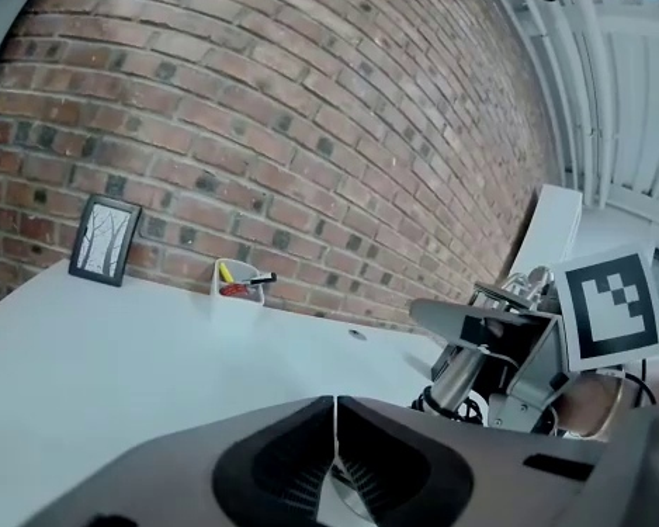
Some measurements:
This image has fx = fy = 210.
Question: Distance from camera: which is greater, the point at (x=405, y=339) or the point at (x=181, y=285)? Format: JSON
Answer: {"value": "point at (x=405, y=339)"}

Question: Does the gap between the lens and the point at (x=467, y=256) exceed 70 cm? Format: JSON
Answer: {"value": true}

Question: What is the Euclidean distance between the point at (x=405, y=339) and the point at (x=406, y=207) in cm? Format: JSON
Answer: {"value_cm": 45.2}

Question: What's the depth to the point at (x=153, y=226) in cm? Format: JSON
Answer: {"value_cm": 35.1}

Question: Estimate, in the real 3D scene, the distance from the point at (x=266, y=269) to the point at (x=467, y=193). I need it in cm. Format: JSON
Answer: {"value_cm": 78.3}

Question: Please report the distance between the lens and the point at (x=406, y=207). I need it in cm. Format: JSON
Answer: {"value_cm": 62.2}

